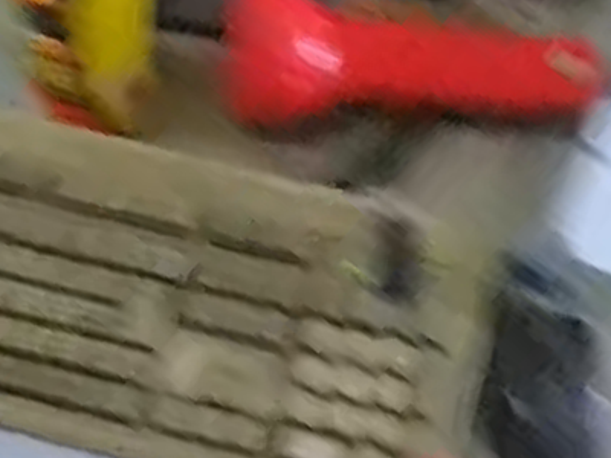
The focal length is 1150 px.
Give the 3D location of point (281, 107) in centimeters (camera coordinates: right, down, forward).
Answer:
(-1.4, -6.7, 64.0)

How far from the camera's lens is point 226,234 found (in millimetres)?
617

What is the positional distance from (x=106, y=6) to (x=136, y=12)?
0.023 meters

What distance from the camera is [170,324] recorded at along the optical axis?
1.953 ft

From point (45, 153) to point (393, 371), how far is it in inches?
8.63

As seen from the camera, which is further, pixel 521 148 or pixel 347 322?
pixel 521 148

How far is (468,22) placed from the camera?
688 mm

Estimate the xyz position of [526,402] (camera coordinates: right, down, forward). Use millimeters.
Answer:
(115, 91, 607)

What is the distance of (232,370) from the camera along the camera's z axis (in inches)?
23.21

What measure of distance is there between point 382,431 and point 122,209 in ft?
0.594

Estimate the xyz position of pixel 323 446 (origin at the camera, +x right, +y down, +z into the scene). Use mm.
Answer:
(9, 110, 581)

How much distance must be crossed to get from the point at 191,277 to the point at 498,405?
17.3 cm

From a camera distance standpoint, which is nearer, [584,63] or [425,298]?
[425,298]

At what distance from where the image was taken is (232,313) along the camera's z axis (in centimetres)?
59.4

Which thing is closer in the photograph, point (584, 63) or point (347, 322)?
point (347, 322)

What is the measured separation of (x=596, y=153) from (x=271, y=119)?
176 millimetres

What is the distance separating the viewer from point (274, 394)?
58.7 cm

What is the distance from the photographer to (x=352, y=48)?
659 mm

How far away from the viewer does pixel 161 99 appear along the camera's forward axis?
0.683m

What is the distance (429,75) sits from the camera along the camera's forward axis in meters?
0.672

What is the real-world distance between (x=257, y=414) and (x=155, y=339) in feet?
0.216
